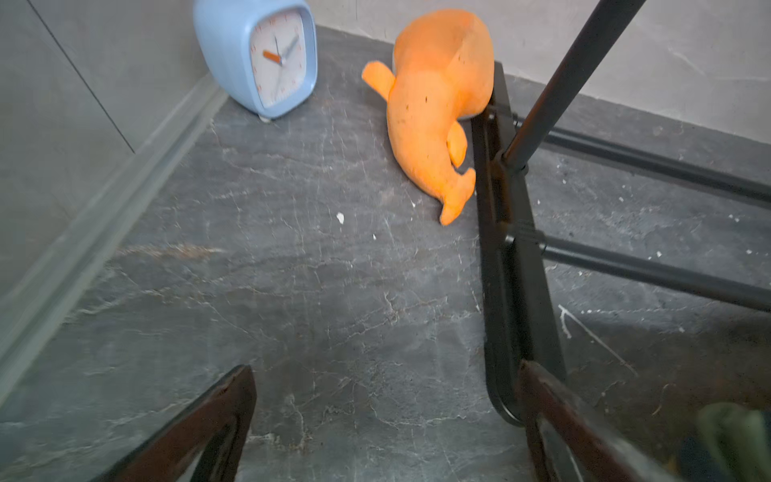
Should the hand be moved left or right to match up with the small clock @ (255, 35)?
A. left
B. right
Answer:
A.
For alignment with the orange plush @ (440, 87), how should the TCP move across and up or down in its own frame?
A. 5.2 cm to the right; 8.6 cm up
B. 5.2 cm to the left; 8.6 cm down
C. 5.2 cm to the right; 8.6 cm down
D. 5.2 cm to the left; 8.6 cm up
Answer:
A.
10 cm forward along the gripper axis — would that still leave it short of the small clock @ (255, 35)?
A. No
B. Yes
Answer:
B.
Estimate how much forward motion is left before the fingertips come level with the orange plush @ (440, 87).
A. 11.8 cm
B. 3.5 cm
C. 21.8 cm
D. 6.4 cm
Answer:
C.
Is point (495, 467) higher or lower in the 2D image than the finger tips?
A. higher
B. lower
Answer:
B.
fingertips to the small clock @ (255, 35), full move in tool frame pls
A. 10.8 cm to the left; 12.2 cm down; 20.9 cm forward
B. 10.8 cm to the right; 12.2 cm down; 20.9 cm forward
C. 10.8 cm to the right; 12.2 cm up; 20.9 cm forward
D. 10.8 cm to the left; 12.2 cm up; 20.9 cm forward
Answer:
D.
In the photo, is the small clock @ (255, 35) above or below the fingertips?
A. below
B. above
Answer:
B.
